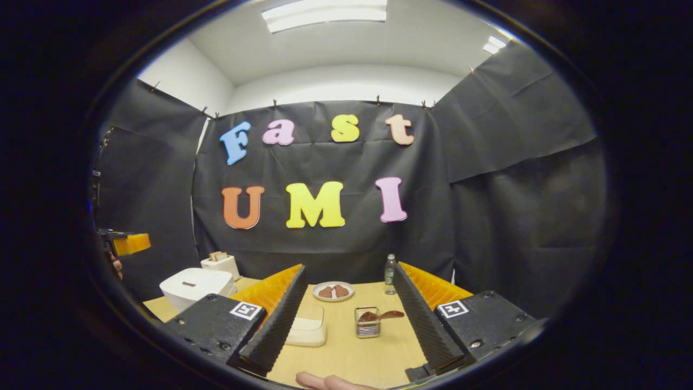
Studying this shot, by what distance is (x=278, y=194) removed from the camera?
1005 mm

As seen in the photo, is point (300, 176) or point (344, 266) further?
point (300, 176)

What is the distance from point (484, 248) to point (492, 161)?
1.791 ft

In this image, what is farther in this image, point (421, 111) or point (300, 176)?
point (421, 111)

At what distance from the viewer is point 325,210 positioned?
101.4cm

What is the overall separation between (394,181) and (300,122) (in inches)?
30.83

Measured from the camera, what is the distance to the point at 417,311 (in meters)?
0.083

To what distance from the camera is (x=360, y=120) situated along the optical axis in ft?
3.625

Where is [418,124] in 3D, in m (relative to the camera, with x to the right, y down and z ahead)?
(0.522, -0.618, 1.103)

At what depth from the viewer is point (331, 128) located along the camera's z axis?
3.554 feet

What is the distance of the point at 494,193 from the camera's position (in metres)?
0.672

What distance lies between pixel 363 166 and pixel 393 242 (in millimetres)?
565

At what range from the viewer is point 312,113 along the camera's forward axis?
107.6 centimetres

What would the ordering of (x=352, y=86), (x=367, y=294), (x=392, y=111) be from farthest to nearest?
(x=352, y=86), (x=392, y=111), (x=367, y=294)

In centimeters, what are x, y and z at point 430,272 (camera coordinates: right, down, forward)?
(54.8, 55.5, 97.5)

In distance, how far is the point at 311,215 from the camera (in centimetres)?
100.3

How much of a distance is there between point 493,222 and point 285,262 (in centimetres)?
120.6

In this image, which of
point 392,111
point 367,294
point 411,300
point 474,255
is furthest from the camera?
point 392,111

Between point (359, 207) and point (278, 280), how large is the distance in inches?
35.99

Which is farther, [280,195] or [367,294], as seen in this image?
[280,195]

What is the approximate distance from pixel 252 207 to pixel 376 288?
2.890 feet

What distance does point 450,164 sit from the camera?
3.331 ft

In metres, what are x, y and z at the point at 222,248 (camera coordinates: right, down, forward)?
(-0.810, 0.366, 0.863)
